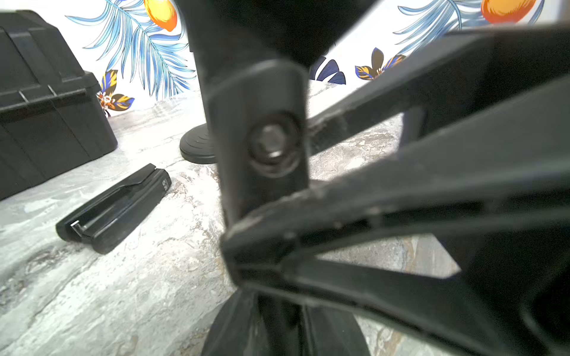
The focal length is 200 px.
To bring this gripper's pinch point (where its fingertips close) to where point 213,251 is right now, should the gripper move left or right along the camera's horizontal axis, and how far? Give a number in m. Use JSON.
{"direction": "left", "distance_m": 0.065}

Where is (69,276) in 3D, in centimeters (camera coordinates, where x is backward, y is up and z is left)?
(-17.5, -8.9, 18.6)

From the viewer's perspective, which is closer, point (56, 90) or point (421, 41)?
point (56, 90)

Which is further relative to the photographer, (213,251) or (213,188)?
(213,188)

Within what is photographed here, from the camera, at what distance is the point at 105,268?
181mm

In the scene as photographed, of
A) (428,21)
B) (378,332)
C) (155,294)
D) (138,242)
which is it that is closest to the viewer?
(378,332)

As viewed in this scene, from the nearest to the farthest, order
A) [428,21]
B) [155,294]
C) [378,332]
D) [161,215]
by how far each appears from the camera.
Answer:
[378,332], [155,294], [161,215], [428,21]

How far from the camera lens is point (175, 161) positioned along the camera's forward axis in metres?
0.308

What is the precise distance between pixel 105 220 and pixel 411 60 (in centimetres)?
25.5

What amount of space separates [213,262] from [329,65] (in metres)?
0.637

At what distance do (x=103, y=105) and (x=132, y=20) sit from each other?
0.199 m

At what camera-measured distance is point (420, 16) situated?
46.5 centimetres

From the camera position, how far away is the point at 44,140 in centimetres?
25.5

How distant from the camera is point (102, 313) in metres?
0.154

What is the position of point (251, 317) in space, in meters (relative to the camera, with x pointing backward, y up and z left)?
(-0.065, -0.045, 0.010)

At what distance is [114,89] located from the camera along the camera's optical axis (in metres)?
0.478

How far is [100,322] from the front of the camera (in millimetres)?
149

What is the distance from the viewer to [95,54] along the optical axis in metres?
0.431

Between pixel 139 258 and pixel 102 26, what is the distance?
1.632 ft

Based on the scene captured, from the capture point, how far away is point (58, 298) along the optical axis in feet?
0.529

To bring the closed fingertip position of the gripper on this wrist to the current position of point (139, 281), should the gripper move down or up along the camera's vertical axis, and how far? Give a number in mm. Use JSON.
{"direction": "down", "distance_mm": 41}

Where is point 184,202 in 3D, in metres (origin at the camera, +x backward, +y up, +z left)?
(-0.242, -0.038, 0.116)

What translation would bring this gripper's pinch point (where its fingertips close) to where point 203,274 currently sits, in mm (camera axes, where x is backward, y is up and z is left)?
(-80, -37, 68)

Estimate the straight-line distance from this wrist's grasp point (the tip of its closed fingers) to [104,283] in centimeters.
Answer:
17.4

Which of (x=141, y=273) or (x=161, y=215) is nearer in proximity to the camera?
(x=141, y=273)

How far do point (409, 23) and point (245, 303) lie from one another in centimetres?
64.5

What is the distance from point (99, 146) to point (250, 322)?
0.383m
